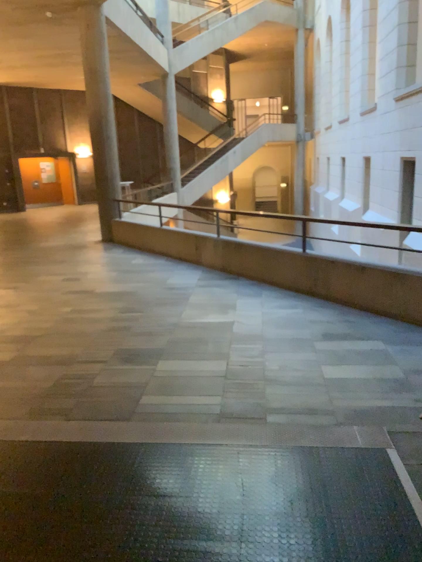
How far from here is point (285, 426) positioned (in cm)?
296

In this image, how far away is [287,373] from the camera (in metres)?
3.71

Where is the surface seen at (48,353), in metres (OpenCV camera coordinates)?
(-1.47, 0.71, 4.28)

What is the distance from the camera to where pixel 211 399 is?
336 centimetres

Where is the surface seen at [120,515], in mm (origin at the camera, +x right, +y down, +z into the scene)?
(-418, 1132, 2211)

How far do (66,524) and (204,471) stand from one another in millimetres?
729

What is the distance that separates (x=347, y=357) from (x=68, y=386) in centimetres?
227

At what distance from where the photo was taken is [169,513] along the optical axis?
221 centimetres

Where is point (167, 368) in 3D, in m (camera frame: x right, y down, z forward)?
(-0.35, 0.78, 3.88)

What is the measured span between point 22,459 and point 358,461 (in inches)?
74.6

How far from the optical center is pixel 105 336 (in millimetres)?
4660

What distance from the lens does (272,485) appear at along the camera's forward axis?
2385mm

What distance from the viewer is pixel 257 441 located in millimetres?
2801

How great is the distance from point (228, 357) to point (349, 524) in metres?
2.04

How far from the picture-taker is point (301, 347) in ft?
13.8

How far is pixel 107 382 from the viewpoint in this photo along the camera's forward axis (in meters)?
3.69

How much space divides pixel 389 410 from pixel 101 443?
1.85m
